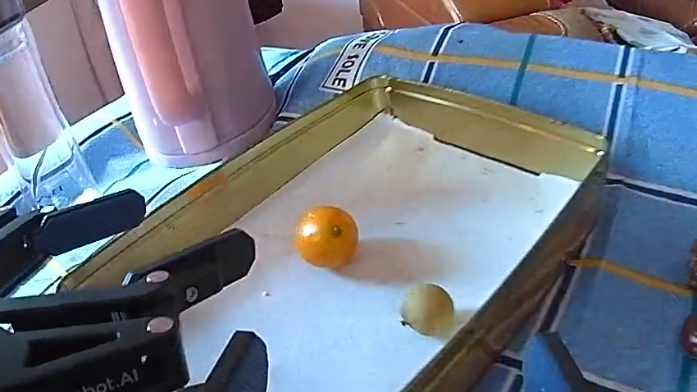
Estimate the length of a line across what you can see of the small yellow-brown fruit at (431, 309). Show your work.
Actual span ≈ 2.5 cm
Edge pixels: (420, 334), (441, 287)
Apparent span = √((441 - 420)² + (334 - 287)²) = 51 px
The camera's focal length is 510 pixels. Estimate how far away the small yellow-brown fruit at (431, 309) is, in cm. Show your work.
Distance from the camera = focal length × actual span / apparent span = 510 × 2.5 / 51 = 25.0 cm
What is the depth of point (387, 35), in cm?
44.7
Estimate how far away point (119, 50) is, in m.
0.368
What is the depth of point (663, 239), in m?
0.276
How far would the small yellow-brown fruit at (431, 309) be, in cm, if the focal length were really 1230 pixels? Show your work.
Distance from the camera = focal length × actual span / apparent span = 1230 × 2.5 / 51 = 60.3 cm
